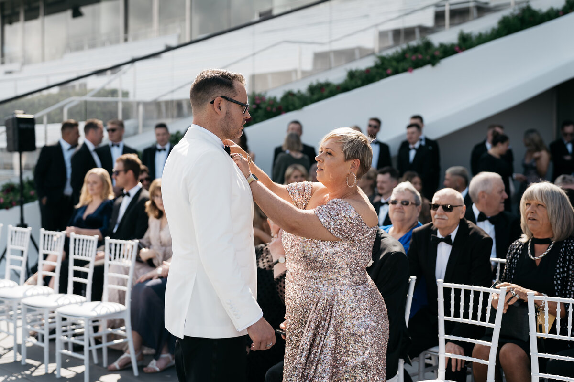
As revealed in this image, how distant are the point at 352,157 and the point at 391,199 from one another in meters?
1.97

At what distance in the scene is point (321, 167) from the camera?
2.59 m

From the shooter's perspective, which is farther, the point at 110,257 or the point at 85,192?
the point at 85,192

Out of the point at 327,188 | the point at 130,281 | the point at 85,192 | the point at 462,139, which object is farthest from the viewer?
the point at 462,139

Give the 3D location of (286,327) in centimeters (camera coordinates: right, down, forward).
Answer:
(0, 65, 270)

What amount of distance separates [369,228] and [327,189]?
11.8 inches

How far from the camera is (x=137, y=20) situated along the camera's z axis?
62.7 ft

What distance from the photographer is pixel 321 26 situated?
10148 millimetres

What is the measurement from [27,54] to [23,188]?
14.7 meters

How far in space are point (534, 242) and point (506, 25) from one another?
22.8 ft

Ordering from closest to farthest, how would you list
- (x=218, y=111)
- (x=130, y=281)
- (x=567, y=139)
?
(x=218, y=111) → (x=130, y=281) → (x=567, y=139)

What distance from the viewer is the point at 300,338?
2621 millimetres

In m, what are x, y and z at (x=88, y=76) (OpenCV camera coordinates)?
(-3.36, -1.95, 9.66)

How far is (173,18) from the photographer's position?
18.1 metres

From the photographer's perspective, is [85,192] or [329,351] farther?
[85,192]

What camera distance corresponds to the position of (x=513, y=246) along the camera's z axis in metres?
3.71

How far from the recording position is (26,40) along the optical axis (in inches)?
853

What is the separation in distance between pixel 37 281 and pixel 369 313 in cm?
429

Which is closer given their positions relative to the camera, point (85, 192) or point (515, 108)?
point (85, 192)

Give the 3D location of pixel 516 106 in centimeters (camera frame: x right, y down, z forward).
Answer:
(400, -147, 996)

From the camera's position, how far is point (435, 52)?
9.41m

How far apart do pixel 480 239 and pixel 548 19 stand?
7.08 meters

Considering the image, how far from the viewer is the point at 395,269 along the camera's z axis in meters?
3.19
